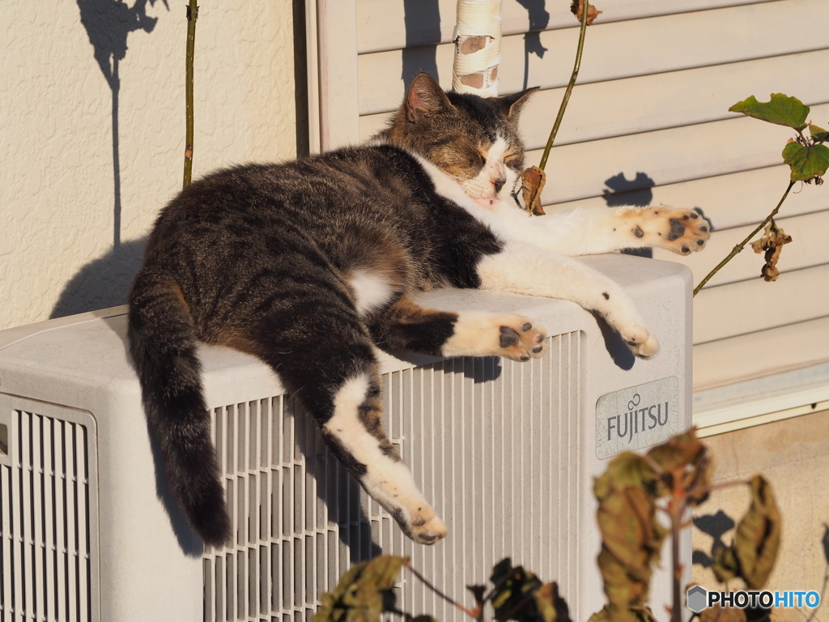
Estimate the distance between the camera and the spot at (27, 421). In cm, please. Number only.
93.5
Can you estimate how far the fujitsu logo badge seen at (637, 417) is from the sleeping cat seen at (366, 281)? In cm, please. Number only.
26.1
How far off is the sleeping cat seen at (366, 281) from whoever took this picture? In cm, please. Number only.
113.3
